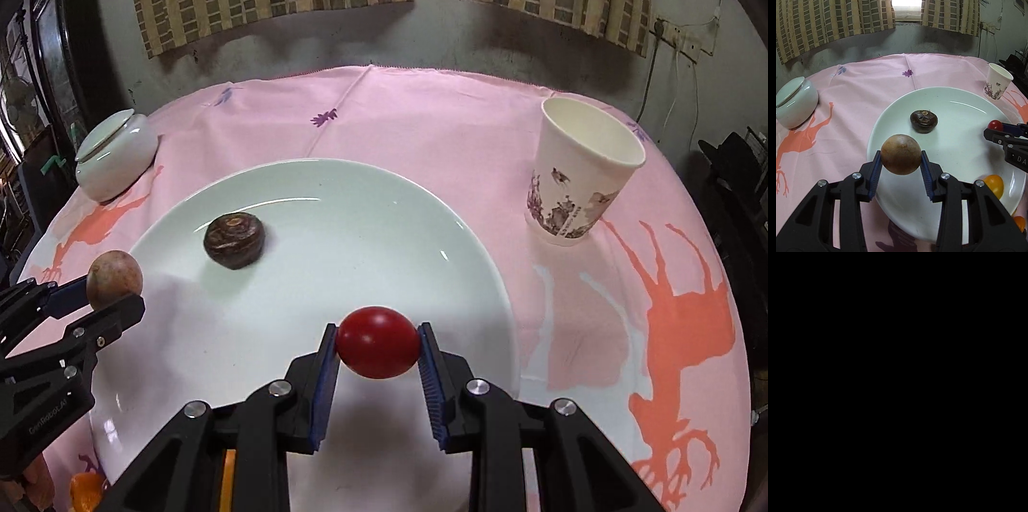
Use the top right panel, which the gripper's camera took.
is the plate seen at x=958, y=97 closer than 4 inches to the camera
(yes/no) no
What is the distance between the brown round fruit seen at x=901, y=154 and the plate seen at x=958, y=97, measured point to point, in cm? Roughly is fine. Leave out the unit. 18
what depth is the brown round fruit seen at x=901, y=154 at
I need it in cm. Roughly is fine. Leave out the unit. 10
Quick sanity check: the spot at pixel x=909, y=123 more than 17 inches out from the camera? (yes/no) no
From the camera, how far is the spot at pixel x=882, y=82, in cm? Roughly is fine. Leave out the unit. 27
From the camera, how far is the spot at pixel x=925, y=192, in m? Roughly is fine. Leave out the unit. 0.13
